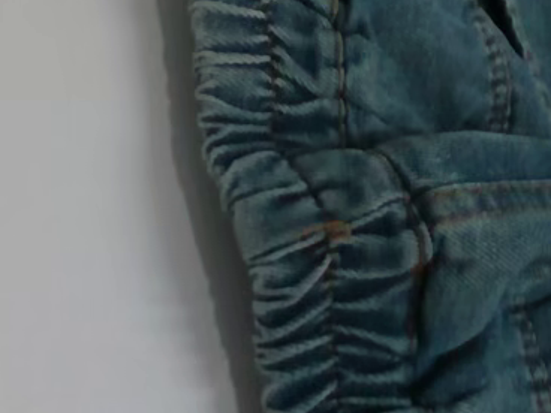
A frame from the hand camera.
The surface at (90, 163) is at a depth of 20.0 centimeters.
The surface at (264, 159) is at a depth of 21.2 centimeters.
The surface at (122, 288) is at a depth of 19.9 centimeters.
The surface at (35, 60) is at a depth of 19.7 centimeters.
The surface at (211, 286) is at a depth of 21.4 centimeters.
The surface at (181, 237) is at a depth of 21.2 centimeters.
